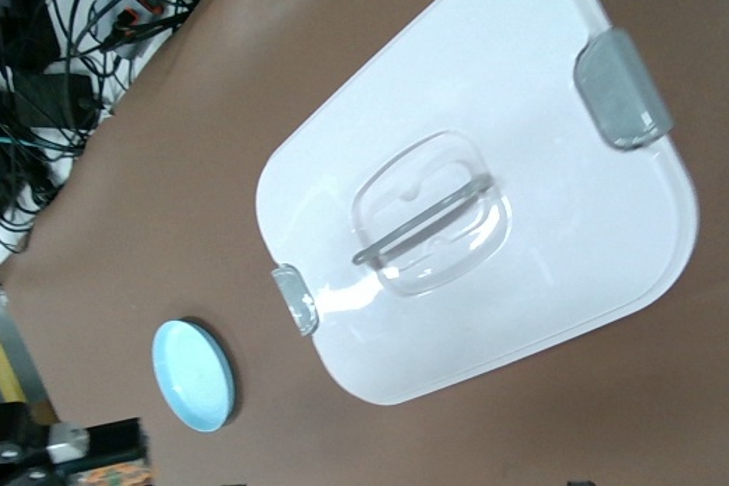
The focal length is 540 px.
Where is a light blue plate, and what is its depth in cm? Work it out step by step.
Position in the image: (192, 367)
Edge pixels: (168, 323), (219, 425)
Span in pixels = sqrt((219 - 168)^2 + (425 - 323)^2) = 114 px
True span ≈ 18.2 cm
Distance from the camera = focal length * true span / span in pixels = 540 * 18.2 / 114 = 86.2 cm
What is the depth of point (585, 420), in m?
0.536
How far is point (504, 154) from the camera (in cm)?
35.4
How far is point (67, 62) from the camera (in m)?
0.840
